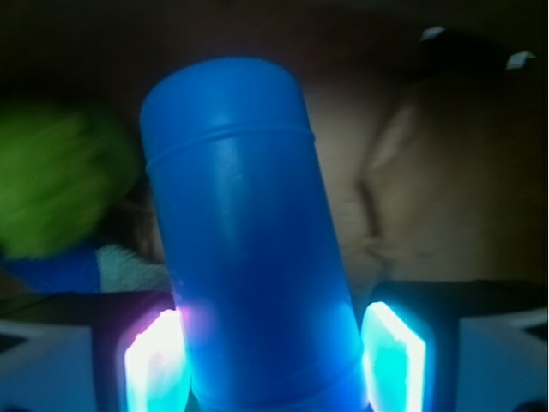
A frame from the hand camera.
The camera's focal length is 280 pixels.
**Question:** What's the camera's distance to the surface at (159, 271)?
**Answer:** 13 cm

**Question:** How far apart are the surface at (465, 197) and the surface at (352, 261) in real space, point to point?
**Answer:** 6 cm

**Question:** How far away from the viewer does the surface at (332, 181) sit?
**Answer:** 14 cm

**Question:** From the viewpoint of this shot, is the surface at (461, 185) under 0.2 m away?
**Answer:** Yes

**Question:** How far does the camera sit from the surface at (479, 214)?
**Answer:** 13 cm

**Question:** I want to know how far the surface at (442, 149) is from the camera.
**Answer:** 13 cm

